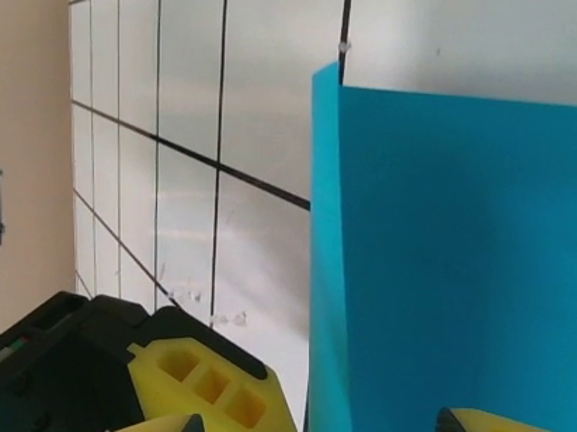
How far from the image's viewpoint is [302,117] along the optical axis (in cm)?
21.3

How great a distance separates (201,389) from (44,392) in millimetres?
43

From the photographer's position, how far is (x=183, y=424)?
8.3 cm

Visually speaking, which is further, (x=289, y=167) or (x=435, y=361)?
(x=289, y=167)

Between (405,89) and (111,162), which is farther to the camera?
(111,162)

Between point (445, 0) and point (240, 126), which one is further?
point (240, 126)

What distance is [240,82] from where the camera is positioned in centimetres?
25.7

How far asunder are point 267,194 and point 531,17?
13.8 cm

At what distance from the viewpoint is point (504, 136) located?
11.4 centimetres

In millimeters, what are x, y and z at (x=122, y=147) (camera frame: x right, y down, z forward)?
(-131, -54, 445)

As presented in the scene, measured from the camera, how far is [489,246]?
0.387ft

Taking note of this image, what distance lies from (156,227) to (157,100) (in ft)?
0.28

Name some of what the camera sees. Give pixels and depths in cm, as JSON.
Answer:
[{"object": "paper", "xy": [534, 274], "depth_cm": 11.4}]

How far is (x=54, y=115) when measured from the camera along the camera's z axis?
65.4 cm

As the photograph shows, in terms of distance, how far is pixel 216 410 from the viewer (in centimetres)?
14.8

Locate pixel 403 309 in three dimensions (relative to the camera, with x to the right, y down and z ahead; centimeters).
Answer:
(2.7, 2.2, 13.0)

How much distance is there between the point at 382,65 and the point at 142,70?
10.08 inches

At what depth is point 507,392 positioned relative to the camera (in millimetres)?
119
